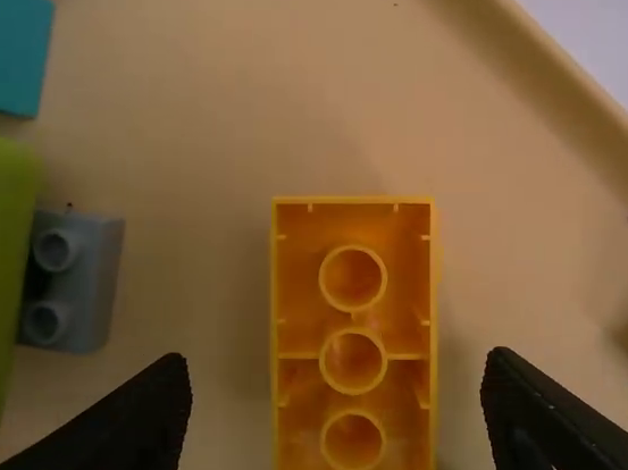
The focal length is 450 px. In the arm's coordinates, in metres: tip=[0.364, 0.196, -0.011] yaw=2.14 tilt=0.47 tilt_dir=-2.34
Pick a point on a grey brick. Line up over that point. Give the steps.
Grey brick: pixel (84, 277)
Spot straight below the gripper: (337, 375)
Offset right in the image: about -0.061 m
Offset up in the image: about 0.020 m
Image right, in the arm's axes = (cos(yaw), sin(yaw)) = (cos(2.14), sin(2.14)) = (-0.539, 0.842)
Image up, in the arm's axes = (-sin(yaw), cos(yaw)) = (-0.842, -0.539)
Move = offset right * image right + offset up * image up = -0.061 * (-0.539, 0.842) + 0.020 * (-0.842, -0.539) = (0.016, -0.062) m
Goal = tip + move = (0.364, 0.196) + (0.016, -0.062) = (0.380, 0.134) m
Distance to move = sqrt(0.016^2 + (-0.062)^2) = 0.064 m
Already lined up (within 0.02 m)? 0.064 >= 0.02, so no
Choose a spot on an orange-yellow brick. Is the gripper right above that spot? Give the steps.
Orange-yellow brick: pixel (353, 277)
Spot straight below the gripper: (337, 375)
Offset right in the image: about 0.004 m
Offset up in the image: about 0.021 m
Image right, in the arm's axes = (cos(yaw), sin(yaw)) = (cos(2.14), sin(2.14)) = (-0.539, 0.842)
Image up, in the arm's axes = (-sin(yaw), cos(yaw)) = (-0.842, -0.539)
Move = offset right * image right + offset up * image up = 0.004 * (-0.539, 0.842) + 0.021 * (-0.842, -0.539) = (-0.020, -0.008) m
Goal = tip + move = (0.364, 0.196) + (-0.020, -0.008) = (0.344, 0.188) m
Distance to move = sqrt((-0.020)^2 + (-0.008)^2) = 0.022 m
Lined up (within 0.02 m)? 0.022 >= 0.02, so no
